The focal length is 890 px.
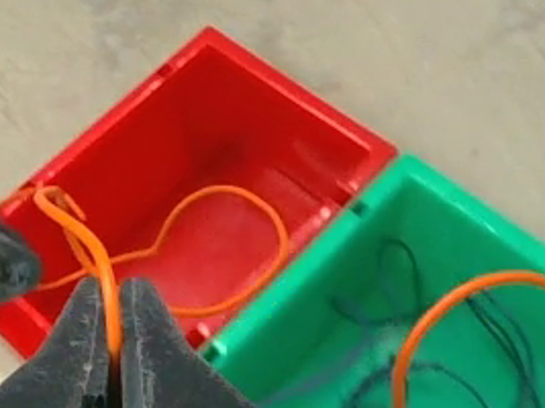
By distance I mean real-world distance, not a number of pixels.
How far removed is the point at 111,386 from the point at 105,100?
446 mm

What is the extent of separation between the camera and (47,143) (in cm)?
51.5

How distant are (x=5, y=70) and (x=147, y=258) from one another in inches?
6.77

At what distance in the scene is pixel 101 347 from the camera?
0.106 meters

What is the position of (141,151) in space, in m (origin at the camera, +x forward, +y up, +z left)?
(0.448, 0.026, 0.068)

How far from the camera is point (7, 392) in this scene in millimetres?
91

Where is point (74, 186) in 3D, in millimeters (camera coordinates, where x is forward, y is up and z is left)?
(422, 8, 97)

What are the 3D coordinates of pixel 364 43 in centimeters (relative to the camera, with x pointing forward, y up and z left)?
(53.1, 9.3, -5.0)

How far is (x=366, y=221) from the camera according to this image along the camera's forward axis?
0.382 metres

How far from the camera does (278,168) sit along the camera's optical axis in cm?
48.1

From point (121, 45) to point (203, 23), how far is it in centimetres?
5.3

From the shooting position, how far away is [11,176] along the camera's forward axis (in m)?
0.505

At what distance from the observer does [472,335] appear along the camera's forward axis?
1.414ft

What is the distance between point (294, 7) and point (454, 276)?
0.705 ft

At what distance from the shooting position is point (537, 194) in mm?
473

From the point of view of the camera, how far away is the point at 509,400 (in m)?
0.417

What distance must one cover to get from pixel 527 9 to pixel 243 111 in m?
0.186
